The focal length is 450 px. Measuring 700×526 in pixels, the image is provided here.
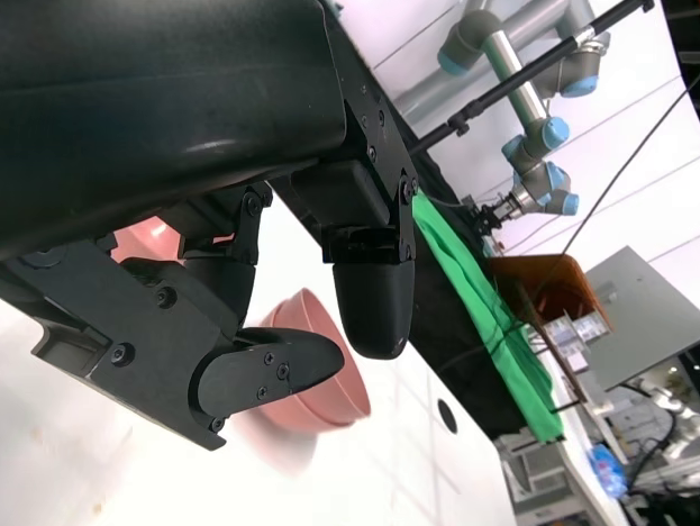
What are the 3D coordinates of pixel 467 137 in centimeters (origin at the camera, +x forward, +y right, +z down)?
(189.8, 50.6, -53.8)

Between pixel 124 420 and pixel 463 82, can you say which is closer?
pixel 124 420

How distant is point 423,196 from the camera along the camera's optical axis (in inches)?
42.51

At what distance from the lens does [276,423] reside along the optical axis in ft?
1.142

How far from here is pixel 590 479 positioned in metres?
1.215

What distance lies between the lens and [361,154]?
11.5cm

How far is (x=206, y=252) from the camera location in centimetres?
12.6

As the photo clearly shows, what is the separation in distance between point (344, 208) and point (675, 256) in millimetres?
2226

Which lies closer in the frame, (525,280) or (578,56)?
(525,280)

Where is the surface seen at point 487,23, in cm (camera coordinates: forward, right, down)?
(128.9, 40.2, -70.5)

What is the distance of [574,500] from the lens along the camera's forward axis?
1.227m

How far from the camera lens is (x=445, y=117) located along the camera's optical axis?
172.8cm

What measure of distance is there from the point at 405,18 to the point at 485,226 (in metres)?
0.897

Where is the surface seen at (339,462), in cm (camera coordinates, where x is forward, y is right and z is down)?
(42.2, -1.0, 18.9)

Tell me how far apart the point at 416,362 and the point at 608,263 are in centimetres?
126.2

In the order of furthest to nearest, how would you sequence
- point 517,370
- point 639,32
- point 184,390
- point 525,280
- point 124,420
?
point 639,32 > point 525,280 > point 517,370 > point 124,420 > point 184,390

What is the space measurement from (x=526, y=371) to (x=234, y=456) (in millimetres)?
870

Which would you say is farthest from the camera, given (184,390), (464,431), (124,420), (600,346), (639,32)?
(639,32)

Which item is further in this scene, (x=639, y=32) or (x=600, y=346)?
(x=639, y=32)

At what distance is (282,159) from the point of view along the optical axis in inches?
3.16

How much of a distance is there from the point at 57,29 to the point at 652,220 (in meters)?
2.221

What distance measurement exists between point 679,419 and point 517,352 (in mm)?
1900

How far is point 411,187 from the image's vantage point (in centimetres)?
13.9
